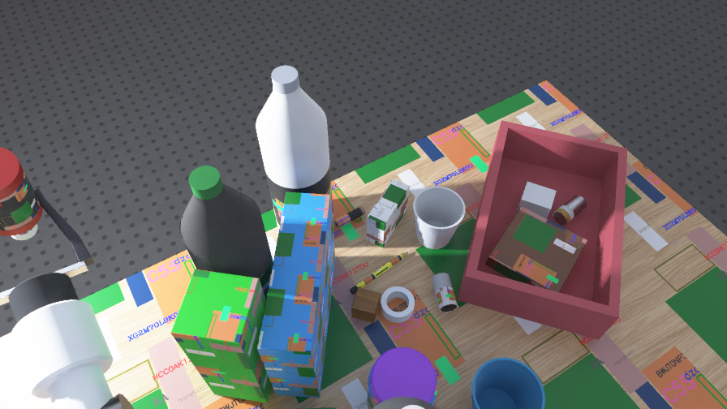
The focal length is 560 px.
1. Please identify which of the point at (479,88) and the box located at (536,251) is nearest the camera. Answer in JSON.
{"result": "box located at (536,251)"}
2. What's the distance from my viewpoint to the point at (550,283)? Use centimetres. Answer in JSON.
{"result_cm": 79.2}
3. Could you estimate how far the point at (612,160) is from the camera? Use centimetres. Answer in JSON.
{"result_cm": 89.0}
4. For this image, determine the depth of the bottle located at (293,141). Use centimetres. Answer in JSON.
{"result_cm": 66.1}
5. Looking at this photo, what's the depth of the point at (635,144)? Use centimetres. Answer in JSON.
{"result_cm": 193.4}
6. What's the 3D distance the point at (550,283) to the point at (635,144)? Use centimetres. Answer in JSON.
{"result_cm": 136.7}
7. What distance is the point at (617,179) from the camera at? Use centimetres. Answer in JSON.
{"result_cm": 84.2}
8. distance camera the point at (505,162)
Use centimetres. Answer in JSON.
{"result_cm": 95.3}
